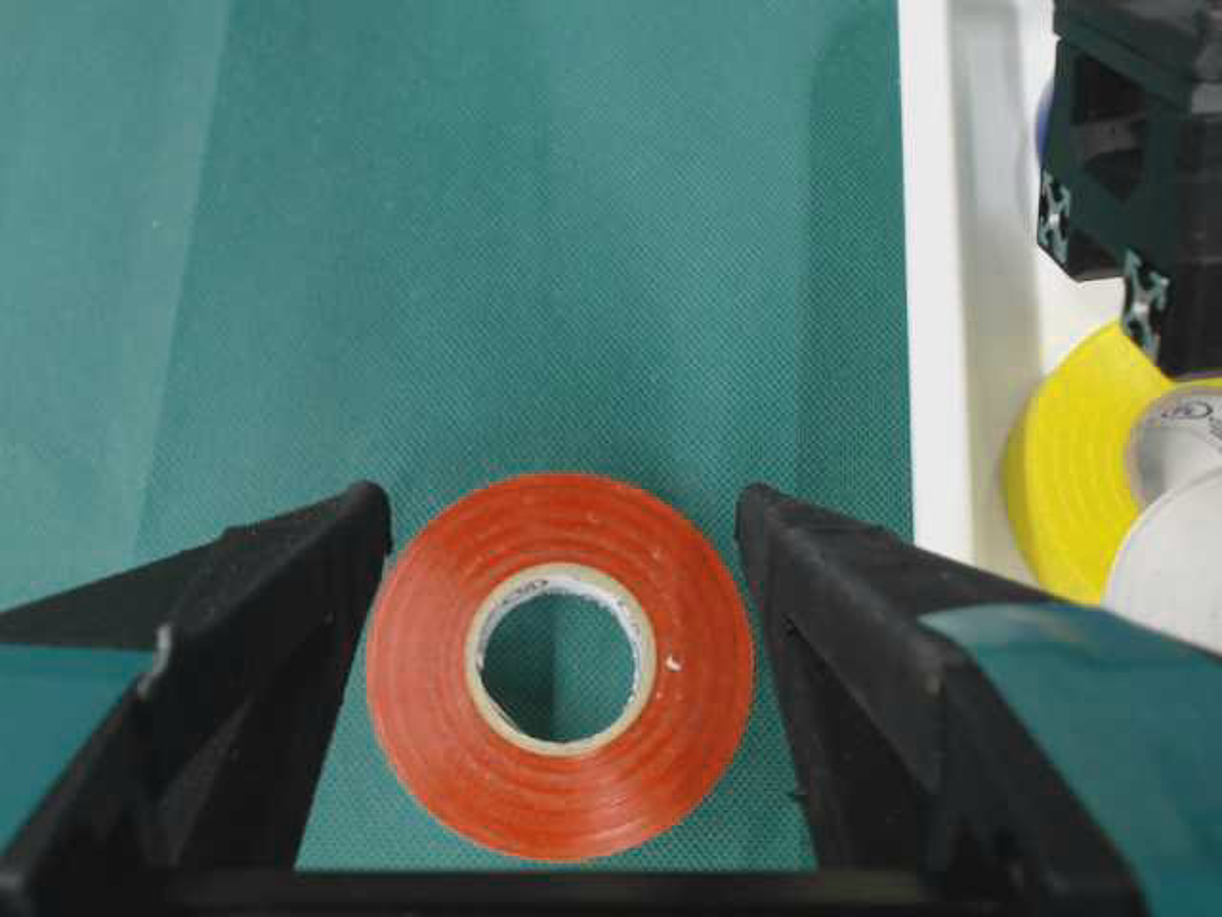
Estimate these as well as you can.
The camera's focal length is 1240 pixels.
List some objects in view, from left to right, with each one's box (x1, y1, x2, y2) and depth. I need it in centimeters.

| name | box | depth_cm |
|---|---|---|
| red tape roll | [367, 474, 752, 862] | 24.4 |
| white box | [899, 0, 1123, 581] | 27.9 |
| yellow tape roll | [1002, 323, 1188, 604] | 24.7 |

